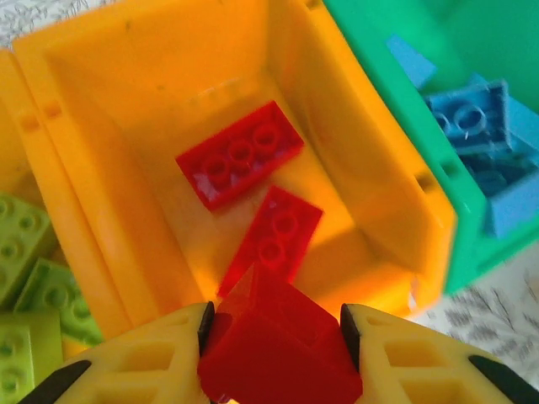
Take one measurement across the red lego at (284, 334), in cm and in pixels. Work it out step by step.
True span ≈ 3.4 cm
Edges: (210, 334), (342, 334)
Apparent span = 342 - 210 = 132 px
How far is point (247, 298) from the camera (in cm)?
7.5
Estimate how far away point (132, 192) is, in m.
0.152
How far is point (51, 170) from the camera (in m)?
0.118
